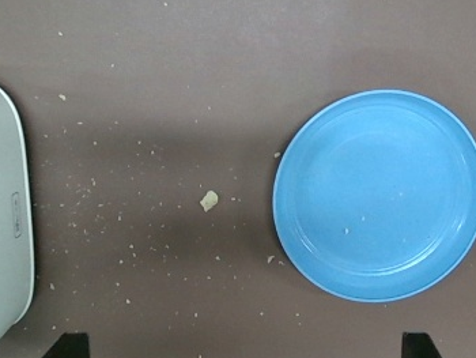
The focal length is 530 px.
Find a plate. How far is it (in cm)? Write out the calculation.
Pixel: (380, 189)
Edge pixels: (380, 90), (380, 301)
Apparent size = 301 - 90 = 211 px
Physical size: about 19.9 cm
Depth = focal length * physical size / apparent size = 530 * 19.9 / 211 = 50.0 cm
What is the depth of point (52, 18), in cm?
44.8
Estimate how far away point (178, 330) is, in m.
0.503
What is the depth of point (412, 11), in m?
0.476
